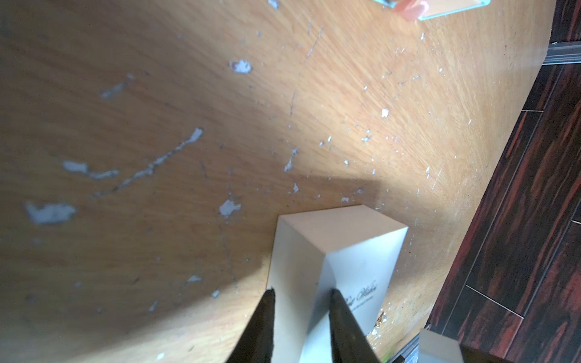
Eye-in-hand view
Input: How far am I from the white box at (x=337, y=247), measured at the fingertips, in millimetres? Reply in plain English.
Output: From the end effector fingertips to the white box at (x=337, y=247) it is 32mm.
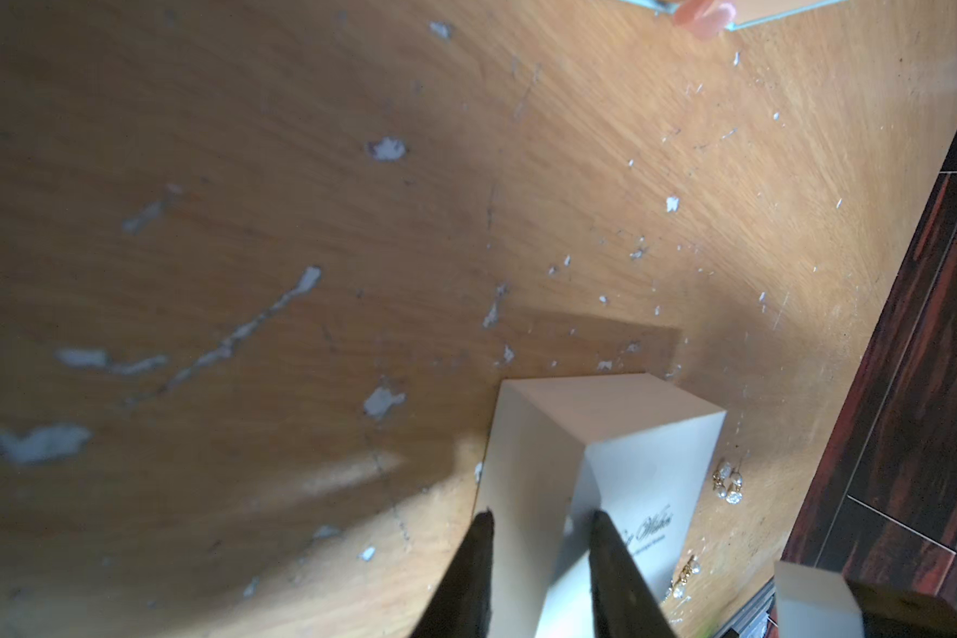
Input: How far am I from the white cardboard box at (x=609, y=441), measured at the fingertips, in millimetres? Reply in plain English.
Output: From the end effector fingertips to the white cardboard box at (x=609, y=441) it is 31mm.
